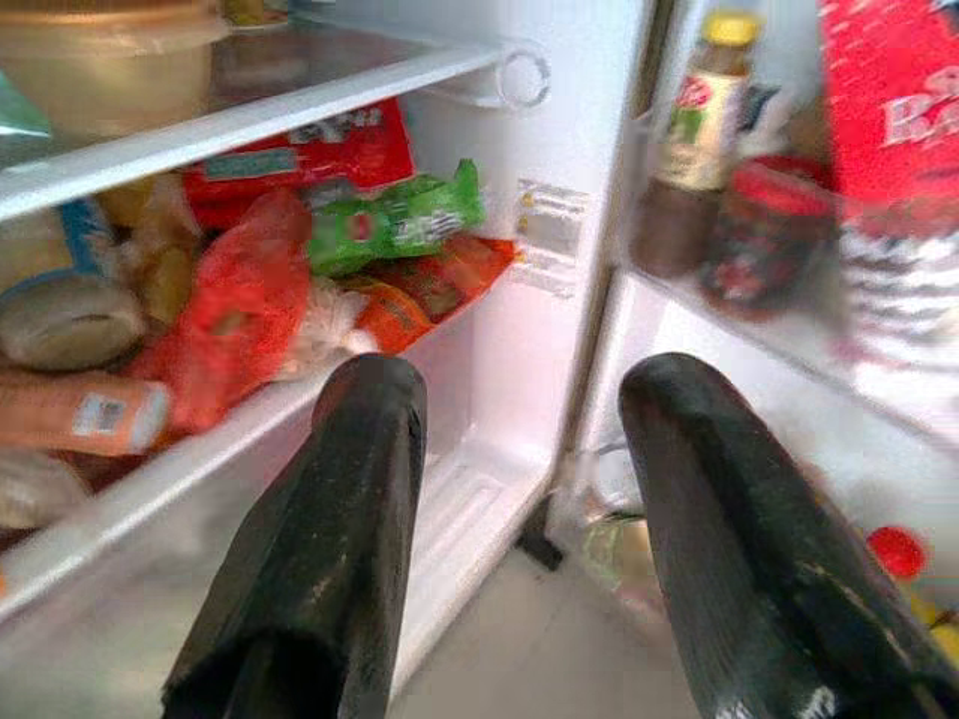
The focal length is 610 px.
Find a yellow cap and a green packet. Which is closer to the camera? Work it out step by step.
Yellow cap: pixel (731, 27), depth ≈ 37.4 cm
Green packet: pixel (397, 216), depth ≈ 50.9 cm
Depths: 37.4 < 50.9
Closer: yellow cap
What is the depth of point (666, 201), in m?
0.45
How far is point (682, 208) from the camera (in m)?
0.44
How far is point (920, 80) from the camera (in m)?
0.30
